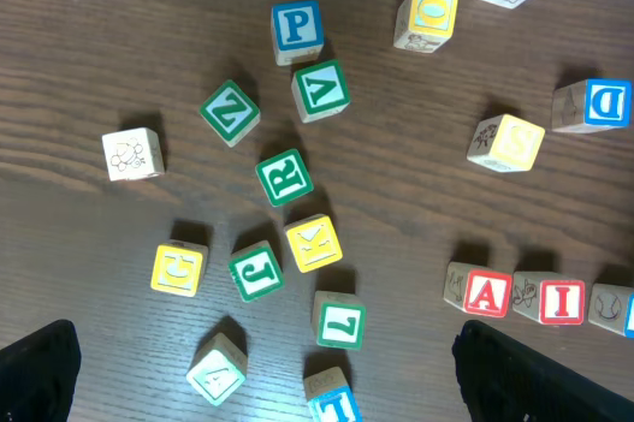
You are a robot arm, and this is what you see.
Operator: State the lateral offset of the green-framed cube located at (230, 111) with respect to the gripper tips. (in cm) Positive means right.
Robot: -2.1
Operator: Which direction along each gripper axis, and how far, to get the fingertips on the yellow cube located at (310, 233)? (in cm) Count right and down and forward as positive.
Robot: 3.1, 5.7, 15.1
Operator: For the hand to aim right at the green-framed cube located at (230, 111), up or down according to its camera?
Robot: up
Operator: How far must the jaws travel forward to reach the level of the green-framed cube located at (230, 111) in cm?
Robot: 18.3
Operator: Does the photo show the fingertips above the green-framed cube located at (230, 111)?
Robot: no
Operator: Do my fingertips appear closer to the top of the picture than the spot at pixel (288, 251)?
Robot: no
